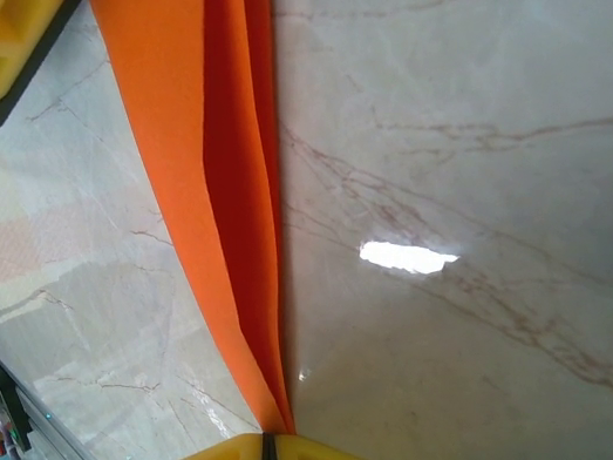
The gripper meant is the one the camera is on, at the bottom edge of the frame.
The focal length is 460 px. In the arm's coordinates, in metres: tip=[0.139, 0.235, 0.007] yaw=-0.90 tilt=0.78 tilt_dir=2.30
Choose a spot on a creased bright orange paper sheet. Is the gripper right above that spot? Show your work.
Creased bright orange paper sheet: pixel (190, 59)
Spot straight below the gripper: (279, 450)
Error right in the image ≈ -0.013 m
Error up in the image ≈ 0.073 m
Image right, in the arm's axes = (cos(yaw), sin(yaw)) = (cos(-0.90), sin(-0.90)) = (0.622, -0.783)
Image up, in the arm's axes = (-sin(yaw), cos(yaw)) = (0.783, 0.622)
Move = error right * image right + error up * image up = -0.013 * (0.622, -0.783) + 0.073 * (0.783, 0.622) = (0.049, 0.056) m
Target = tip + move = (0.139, 0.235) + (0.049, 0.056) = (0.188, 0.291) m
Distance to move = sqrt(0.049^2 + 0.056^2) = 0.074 m
Lined up (within 0.02 m)? 0.074 >= 0.02, so no
